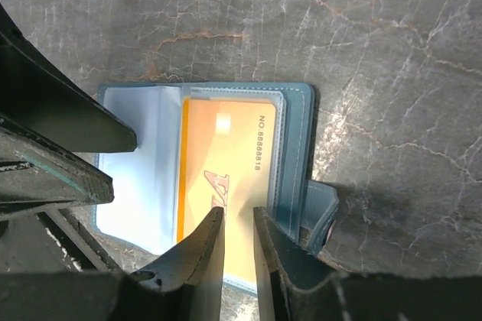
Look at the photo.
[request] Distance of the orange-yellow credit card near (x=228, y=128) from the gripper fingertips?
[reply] About 4.1 cm.
